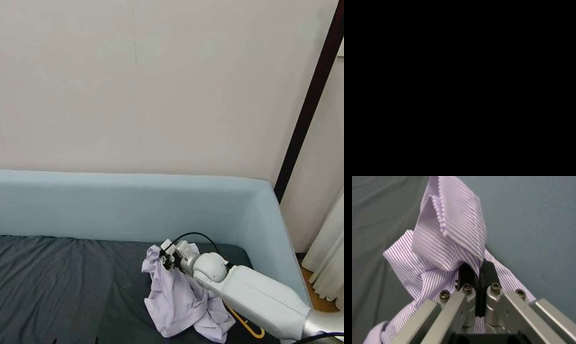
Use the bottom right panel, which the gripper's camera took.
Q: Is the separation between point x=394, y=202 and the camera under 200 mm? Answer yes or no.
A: No
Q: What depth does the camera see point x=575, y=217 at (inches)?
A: About 10.0 in
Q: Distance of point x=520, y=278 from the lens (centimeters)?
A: About 40.1 cm
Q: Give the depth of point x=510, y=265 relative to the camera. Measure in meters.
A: About 0.418 m
